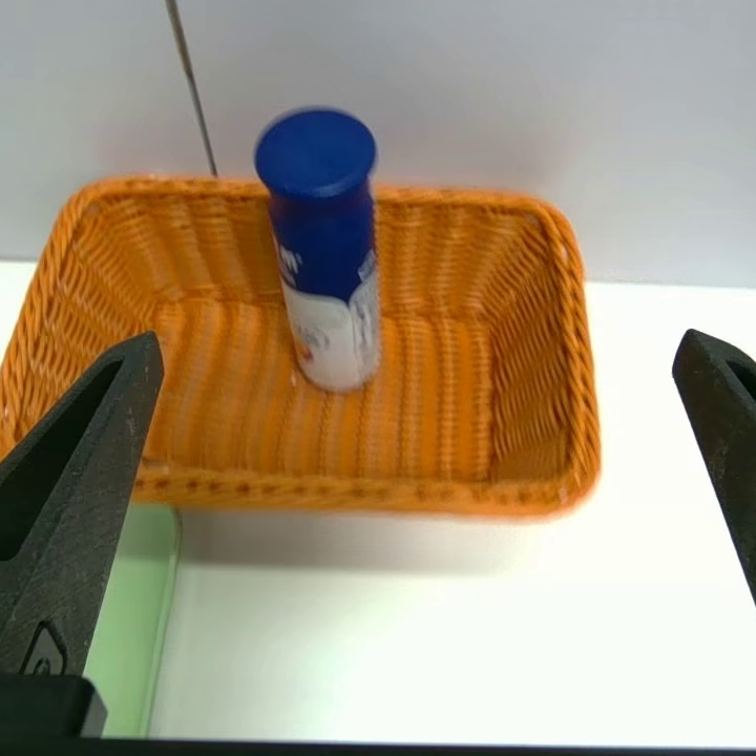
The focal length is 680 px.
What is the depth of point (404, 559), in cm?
38.5
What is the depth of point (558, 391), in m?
0.351
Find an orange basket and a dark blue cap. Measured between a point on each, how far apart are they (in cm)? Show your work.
Orange basket: at (461, 437), depth ~ 41.5 cm
Dark blue cap: at (316, 145), depth ~ 28.7 cm
Offset across the image ~ 15.6 cm
Depth offset = 41.5 - 28.7 = 12.8 cm
Straight-line distance = sqrt(offset across the image**2 + depth offset**2) = sqrt(15.6**2 + 12.8**2) = 20.2 cm
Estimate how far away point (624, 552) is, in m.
0.387
